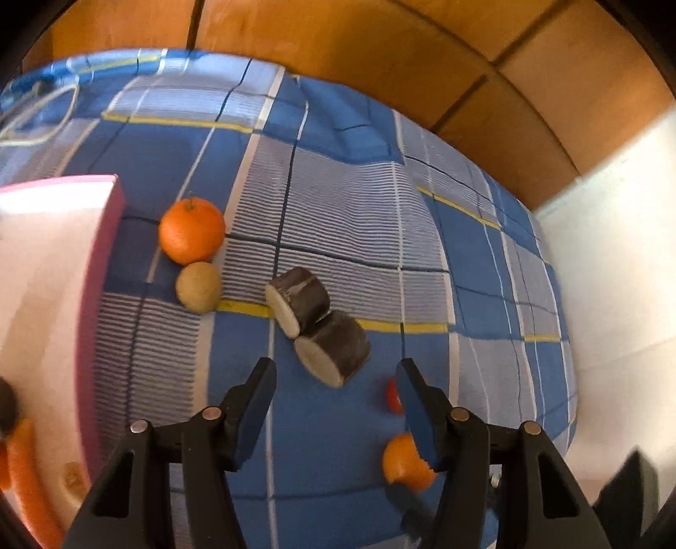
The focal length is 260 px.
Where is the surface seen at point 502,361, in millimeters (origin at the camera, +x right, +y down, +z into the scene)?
(171, 69, 221)

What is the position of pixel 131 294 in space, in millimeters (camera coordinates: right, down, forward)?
(-115, 1, 113)

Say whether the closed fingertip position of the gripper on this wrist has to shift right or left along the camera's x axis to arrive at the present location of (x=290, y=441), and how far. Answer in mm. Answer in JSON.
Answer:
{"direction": "left", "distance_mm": 24}

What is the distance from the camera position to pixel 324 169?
20.5 cm

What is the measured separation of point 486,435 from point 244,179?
8.00 inches

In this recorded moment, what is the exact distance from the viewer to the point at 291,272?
0.136 m

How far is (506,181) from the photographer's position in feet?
1.370

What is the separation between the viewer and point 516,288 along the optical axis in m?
0.283

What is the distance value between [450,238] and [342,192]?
125 mm

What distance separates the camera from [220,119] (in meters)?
0.174

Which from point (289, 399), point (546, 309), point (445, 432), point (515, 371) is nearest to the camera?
point (445, 432)

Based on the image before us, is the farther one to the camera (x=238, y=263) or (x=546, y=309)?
(x=546, y=309)

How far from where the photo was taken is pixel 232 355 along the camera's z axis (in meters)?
0.130

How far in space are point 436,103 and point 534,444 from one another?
415 mm

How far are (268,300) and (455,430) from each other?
115mm

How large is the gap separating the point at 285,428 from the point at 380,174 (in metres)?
0.212

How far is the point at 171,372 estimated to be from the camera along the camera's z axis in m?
0.112

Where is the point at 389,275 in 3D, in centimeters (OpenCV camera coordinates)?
(4.1, -1.4, 19.3)

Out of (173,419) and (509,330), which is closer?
(173,419)

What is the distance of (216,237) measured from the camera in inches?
4.99

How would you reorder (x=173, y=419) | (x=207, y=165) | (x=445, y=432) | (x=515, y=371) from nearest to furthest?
(x=445, y=432) < (x=173, y=419) < (x=207, y=165) < (x=515, y=371)

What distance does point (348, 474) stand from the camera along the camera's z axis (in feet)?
0.417

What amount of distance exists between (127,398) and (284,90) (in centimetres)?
28.5

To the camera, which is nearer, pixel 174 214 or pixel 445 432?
pixel 445 432

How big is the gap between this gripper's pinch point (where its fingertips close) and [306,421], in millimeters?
40

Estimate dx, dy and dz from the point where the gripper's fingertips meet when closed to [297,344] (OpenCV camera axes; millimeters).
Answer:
(-20, -8, 6)

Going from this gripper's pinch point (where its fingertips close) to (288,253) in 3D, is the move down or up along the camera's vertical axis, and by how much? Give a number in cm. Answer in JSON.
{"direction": "up", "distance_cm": 6.1}
